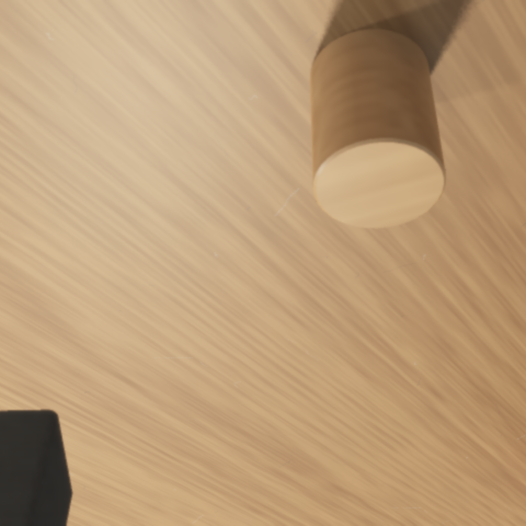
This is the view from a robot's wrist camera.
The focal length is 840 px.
Looking at this photo, what's the depth of the cylinder at (375,130)? Use cm. -> 14.9 centimeters
how far ahead of the gripper tips is the spot at pixel (339,344) along its axis
Use cm. -> 11.4 centimeters
gripper has to go right for the spot at pixel (339,344)? (Y/N) -> Y
Is the cylinder at (375,130) located on the left relative to the gripper in this image? (Y/N) -> N
